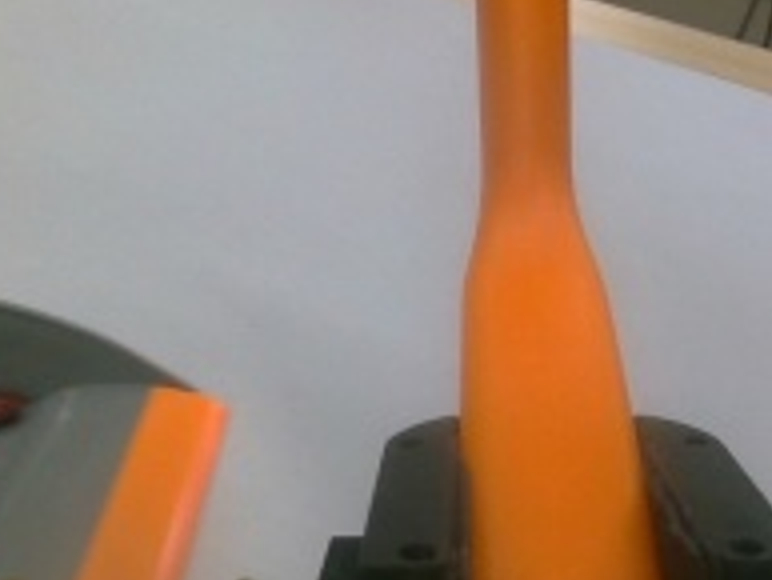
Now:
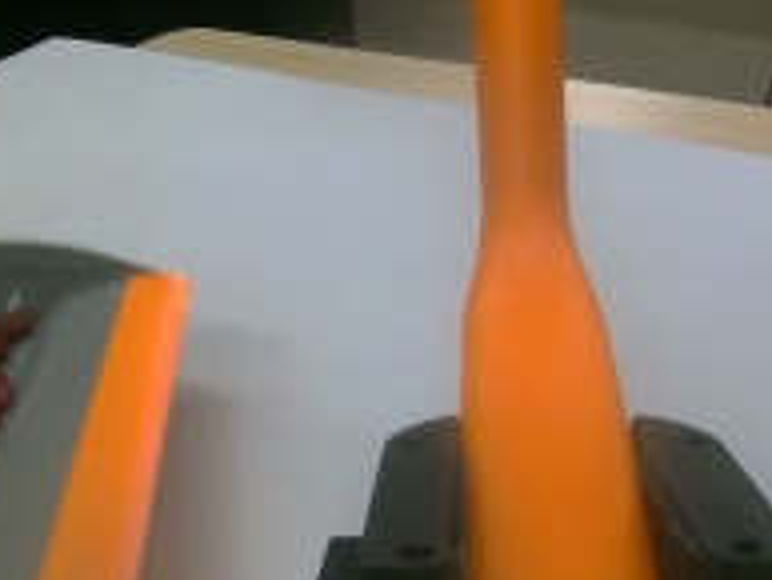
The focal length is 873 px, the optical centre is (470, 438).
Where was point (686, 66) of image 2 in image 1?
[651, 8]
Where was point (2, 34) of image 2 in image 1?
out of view
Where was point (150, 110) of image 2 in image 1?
out of view
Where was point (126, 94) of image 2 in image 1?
out of view
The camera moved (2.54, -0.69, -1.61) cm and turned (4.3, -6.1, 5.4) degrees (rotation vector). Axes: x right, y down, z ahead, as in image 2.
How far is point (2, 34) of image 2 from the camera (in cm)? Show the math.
Match in image 1: out of view, so can't triangulate
Depth by eye ≈ 81.8 cm
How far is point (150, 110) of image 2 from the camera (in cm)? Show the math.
Match in image 1: out of view, so can't triangulate
Depth by eye ≈ 44.1 cm
